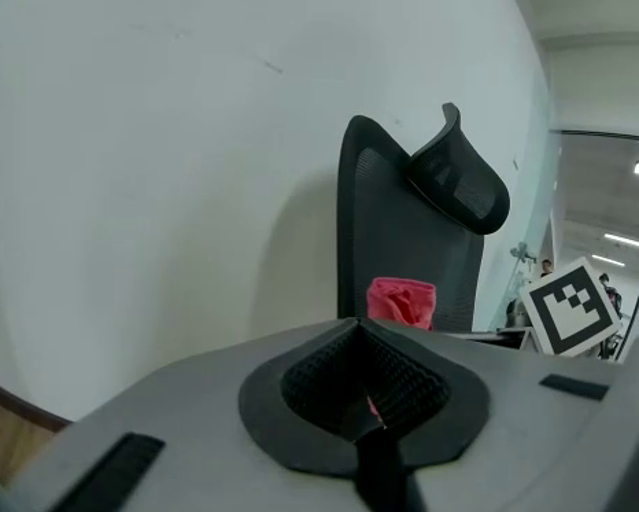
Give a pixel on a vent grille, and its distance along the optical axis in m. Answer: Vent grille not found.
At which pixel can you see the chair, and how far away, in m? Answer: [388, 238], 0.301 metres
